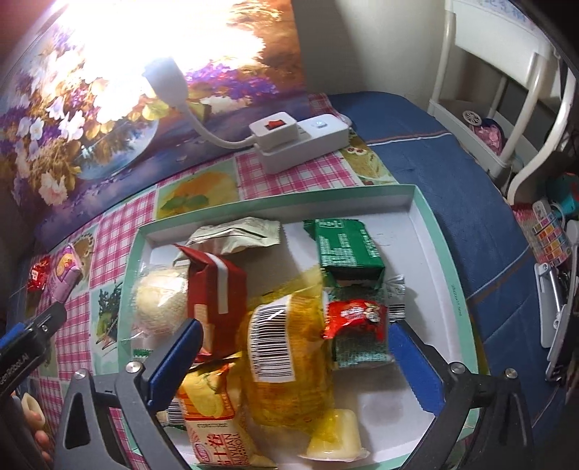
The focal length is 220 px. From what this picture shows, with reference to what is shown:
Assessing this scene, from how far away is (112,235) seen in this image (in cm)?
24.0

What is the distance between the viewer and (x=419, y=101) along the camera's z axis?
35.4cm

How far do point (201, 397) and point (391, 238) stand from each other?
0.202 meters

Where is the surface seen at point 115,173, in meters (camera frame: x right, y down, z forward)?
(-0.261, -0.120, 0.234)

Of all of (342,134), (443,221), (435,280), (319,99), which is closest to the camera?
(435,280)

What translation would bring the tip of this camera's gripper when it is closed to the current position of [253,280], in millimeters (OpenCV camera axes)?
(-36, -15, 61)

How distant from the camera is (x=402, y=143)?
0.259 m

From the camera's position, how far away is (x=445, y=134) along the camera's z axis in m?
0.268

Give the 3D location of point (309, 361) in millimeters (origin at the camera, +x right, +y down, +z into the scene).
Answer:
(9, 61, 116)

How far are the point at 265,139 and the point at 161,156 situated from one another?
158 mm

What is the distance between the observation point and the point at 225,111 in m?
0.230

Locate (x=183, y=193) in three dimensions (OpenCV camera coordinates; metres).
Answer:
(-0.141, -0.078, 0.253)

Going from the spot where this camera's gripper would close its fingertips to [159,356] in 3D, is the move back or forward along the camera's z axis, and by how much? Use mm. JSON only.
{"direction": "back", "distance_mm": 59}

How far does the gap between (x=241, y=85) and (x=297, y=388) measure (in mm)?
308

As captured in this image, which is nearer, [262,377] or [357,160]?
[262,377]

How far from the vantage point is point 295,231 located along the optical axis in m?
0.207

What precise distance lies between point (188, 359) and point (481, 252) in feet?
0.905

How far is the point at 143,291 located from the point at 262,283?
0.341ft

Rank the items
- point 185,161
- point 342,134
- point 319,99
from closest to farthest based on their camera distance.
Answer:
point 342,134 → point 185,161 → point 319,99

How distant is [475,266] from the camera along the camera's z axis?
17.4cm

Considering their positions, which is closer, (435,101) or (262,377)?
(262,377)

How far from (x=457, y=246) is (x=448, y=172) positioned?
11.7 centimetres

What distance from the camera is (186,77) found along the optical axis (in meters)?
0.181

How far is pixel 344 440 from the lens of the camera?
0.104 m

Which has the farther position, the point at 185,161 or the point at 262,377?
the point at 185,161

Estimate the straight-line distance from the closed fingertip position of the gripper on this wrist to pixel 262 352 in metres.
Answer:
0.029

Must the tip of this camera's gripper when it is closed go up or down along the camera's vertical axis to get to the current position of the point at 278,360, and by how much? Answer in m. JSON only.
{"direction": "down", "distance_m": 0.021}
